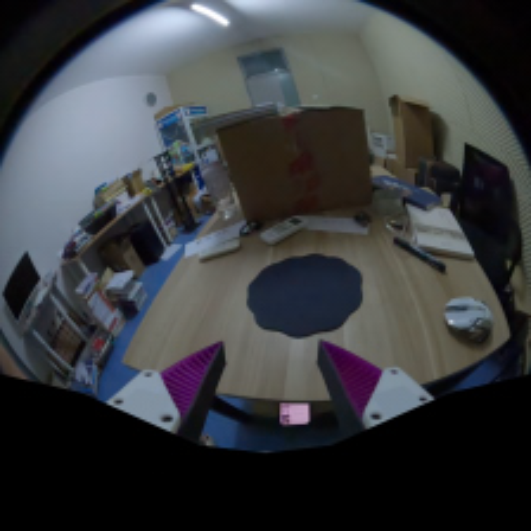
(1) is the dark round mouse mat thinner than 0.16 meters across
Solution: No
(2) Pick the farther one: the large cardboard box or the round wooden table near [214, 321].
Solution: The large cardboard box
(3) The dark round mouse mat — depth?
Solution: About 0.369 meters
